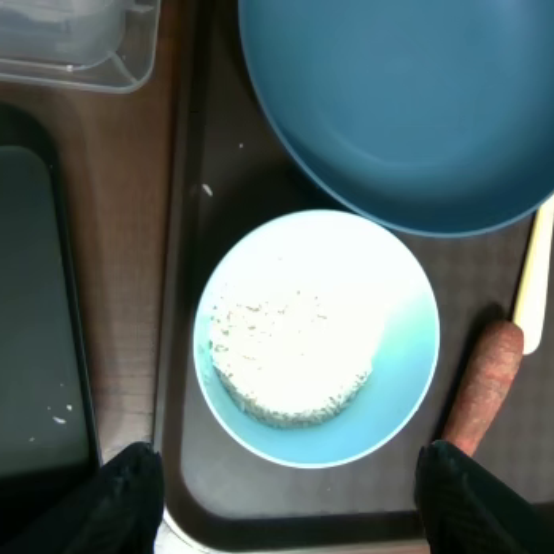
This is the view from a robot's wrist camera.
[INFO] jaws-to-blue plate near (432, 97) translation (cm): right 8.5 / up 3.9 / forward 24.5
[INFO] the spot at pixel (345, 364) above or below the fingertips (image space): above
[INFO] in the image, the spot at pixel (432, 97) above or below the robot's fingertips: above
